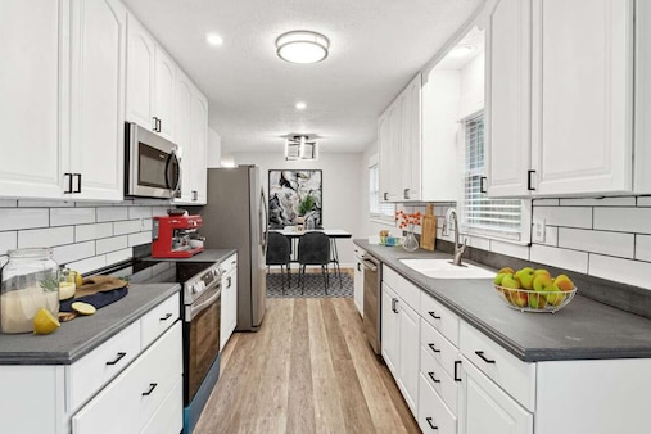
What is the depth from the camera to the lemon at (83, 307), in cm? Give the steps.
Edges: (71, 305), (96, 312)
Real span parallel to the image plane ≈ 9.8 cm
Apparent span = √((96 − 71)² + (312 − 305)²) = 26 px
Focal length ≈ 360 px
Distance from the camera = focal length × real span ÷ apparent span = 360 × 9.8 ÷ 26 = 135.7 cm
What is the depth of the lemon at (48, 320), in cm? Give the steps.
Edges: (33, 323), (60, 323)
Real span parallel to the image plane ≈ 8.7 cm
Apparent span = 60 − 33 = 27 px
Distance from the camera = focal length × real span ÷ apparent span = 360 × 8.7 ÷ 27 = 116.0 cm
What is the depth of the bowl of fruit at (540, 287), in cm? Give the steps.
Edges: (493, 285), (576, 290)
Real span parallel to the image plane ≈ 31.8 cm
Apparent span = √((576 − 493)² + (290 − 285)²) = 83 px
Distance from the camera = focal length × real span ÷ apparent span = 360 × 31.8 ÷ 83 = 137.9 cm
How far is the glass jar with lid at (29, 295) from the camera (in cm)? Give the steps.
Edges: (29, 247), (29, 332)
Real span parallel to the image plane ≈ 27.7 cm
Apparent span = 332 − 247 = 85 px
Distance from the camera = focal length × real span ÷ apparent span = 360 × 27.7 ÷ 85 = 117.3 cm
